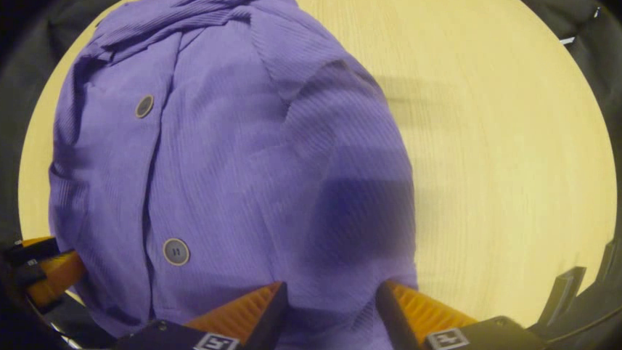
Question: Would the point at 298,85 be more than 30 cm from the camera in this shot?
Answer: No

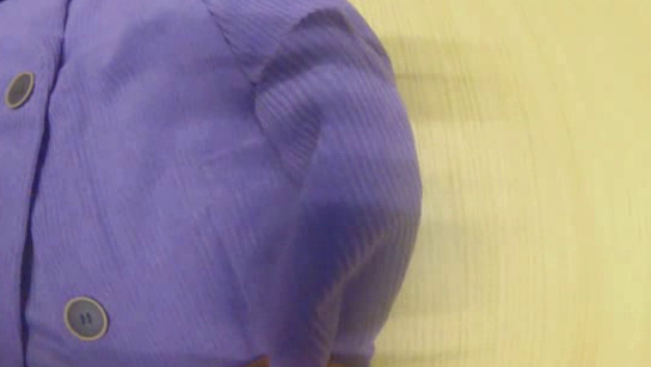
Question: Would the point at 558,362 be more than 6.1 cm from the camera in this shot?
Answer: Yes

